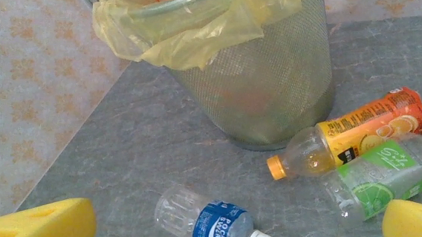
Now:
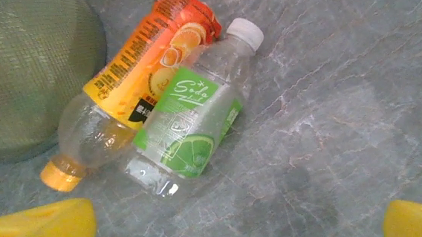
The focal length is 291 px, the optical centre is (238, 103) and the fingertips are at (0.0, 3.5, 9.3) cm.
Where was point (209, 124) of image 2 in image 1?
[397, 185]
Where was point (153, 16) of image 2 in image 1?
[384, 101]
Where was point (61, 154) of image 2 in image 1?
[286, 155]
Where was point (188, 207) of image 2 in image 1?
out of view
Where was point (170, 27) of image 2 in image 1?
[394, 113]
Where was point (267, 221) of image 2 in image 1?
out of view
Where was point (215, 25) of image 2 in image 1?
out of view
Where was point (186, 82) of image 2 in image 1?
[391, 150]
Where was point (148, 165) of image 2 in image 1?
[342, 187]
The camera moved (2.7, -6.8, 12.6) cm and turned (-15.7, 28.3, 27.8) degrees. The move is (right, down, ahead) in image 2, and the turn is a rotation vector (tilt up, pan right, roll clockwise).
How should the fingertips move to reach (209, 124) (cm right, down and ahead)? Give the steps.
In image 1: (397, 185)
Lens distortion: small
Without the rotation = (397, 185) rotated by (15.7, -28.3, -27.8) degrees = (242, 60)
Disparity in y = 60 - 124 = -64 px
Pixels from centre = 60 - 103 = -43 px
Depth = (focal length * move down - pixels from centre * move ahead) / disparity = (291 * (-6.8) - (-43) * 12.6) / (-64) = (-1978.8 - (-541.8)) / (-64) = -1437 / (-64) = 22.5 cm
Right of the camera = (x - centre x) * depth / focal length = (209 - 238) * 22.5 / 291 = -2.2 cm
Down from the camera = (y - centre y) * depth / focal length = (124 - 103) * 22.5 / 291 = 1.6 cm
From the fingertips = (right, down, depth) - fingertips = (-2.2, 1.6, 22.5) - (0.0, 3.5, 9.3) = (-2.2, -1.9, 13.2) cm
Is that point where the fingertips would close? no
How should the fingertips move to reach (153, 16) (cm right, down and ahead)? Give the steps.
In image 1: (384, 101)
Lens distortion: small
Without the rotation = (384, 101) rotated by (15.7, -28.3, -27.8) degrees = (202, -8)
Disparity in x = 202 - 153 = 49 px
Pixels from centre = 202 - 238 = -36 px
Depth = (focal length * move right - pixels from centre * move ahead) / disparity = (291 * 2.7 - (-36) * 12.6) / 49 = (785.7 - (-453.6)) / 49 = 1239.3 / 49 = 25.3 cm
Right of the camera = (x - centre x) * depth / focal length = (153 - 238) * 25.3 / 291 = -7.4 cm
Down from the camera = (y - centre y) * depth / focal length = (16 - 103) * 25.3 / 291 = -7.6 cm
From the fingertips = (right, down, depth) - fingertips = (-7.4, -7.6, 25.3) - (0.0, 3.5, 9.3) = (-7.4, -11.1, 16.0) cm
Is that point where the fingertips would close? no
